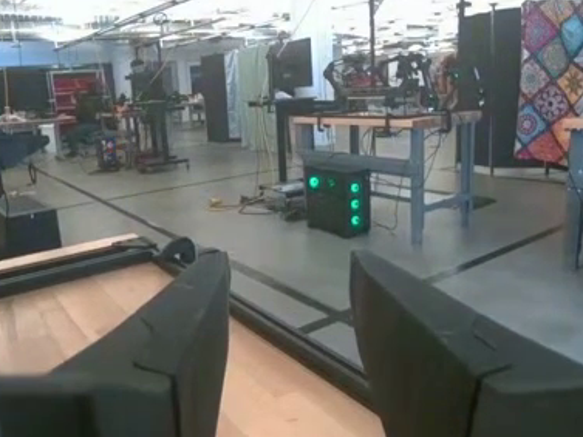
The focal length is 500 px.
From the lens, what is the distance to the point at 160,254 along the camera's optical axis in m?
0.821

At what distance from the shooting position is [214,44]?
5383 millimetres

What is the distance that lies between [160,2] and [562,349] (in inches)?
191.73

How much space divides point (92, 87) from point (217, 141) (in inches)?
56.96

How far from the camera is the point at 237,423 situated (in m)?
0.427

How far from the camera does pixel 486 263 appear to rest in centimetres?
298.2

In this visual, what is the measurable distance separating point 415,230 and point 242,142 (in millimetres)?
2604

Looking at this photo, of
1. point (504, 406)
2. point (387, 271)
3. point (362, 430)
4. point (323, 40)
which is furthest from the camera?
point (323, 40)

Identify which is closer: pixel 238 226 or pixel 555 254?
pixel 555 254

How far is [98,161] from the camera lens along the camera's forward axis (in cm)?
536.9

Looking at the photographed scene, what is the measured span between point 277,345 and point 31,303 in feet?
1.261

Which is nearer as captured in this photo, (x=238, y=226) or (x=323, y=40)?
(x=238, y=226)

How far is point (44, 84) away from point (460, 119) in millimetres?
3959

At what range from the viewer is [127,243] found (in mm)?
902

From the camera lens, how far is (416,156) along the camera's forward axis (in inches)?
132.61

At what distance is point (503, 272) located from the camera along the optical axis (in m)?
2.816

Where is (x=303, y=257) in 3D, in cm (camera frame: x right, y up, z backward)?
(7.0, -23.9, -318.9)

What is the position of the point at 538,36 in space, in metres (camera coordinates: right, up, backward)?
(1.947, 1.446, -4.074)

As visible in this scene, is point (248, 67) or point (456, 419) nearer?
point (456, 419)

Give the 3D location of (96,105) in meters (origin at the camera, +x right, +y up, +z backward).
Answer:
(-2.080, 1.204, -5.166)

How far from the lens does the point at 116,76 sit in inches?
206.74

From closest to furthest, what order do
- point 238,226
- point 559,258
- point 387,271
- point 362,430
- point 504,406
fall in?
1. point 504,406
2. point 387,271
3. point 362,430
4. point 559,258
5. point 238,226

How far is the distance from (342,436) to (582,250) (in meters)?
3.022
